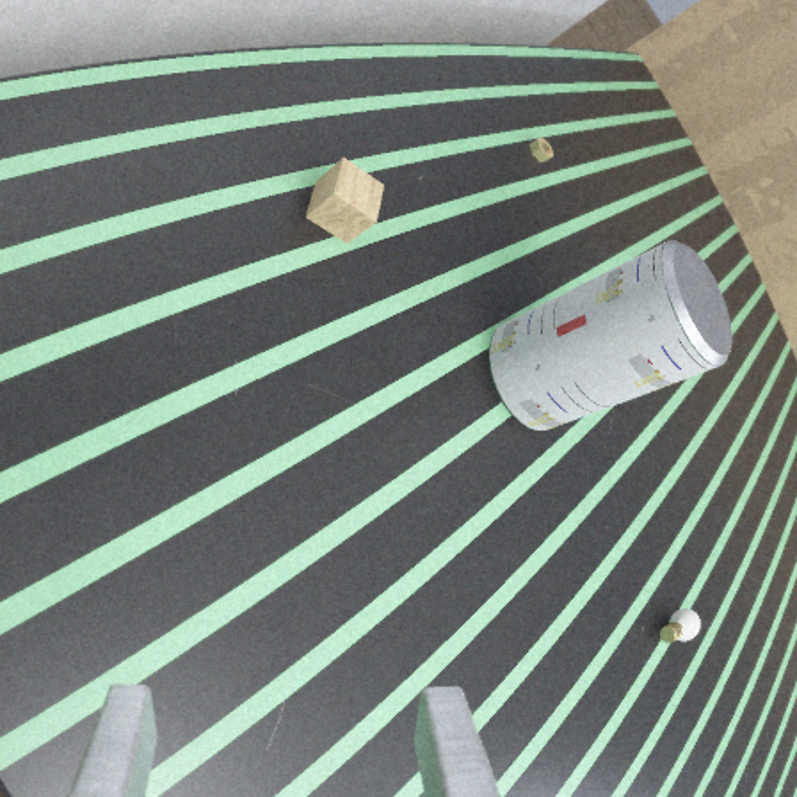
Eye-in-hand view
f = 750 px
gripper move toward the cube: Right 1.1 inches, then up 3.0 inches, then forward 9.5 inches
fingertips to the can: 10.3 inches
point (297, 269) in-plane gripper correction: Right 0.2 inches, then up 1.8 inches
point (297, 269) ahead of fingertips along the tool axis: 9.2 inches
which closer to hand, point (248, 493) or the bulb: Point (248, 493)
